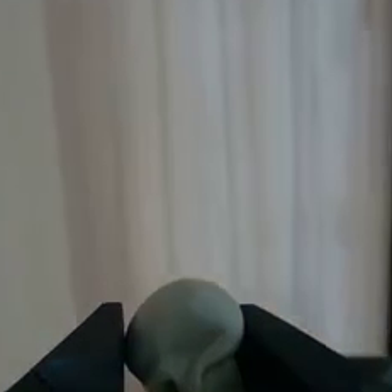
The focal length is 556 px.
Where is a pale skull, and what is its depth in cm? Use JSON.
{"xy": [186, 343], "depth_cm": 9.4}
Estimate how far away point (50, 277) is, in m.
0.180
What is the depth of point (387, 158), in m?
0.367
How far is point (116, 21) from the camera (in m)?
0.188
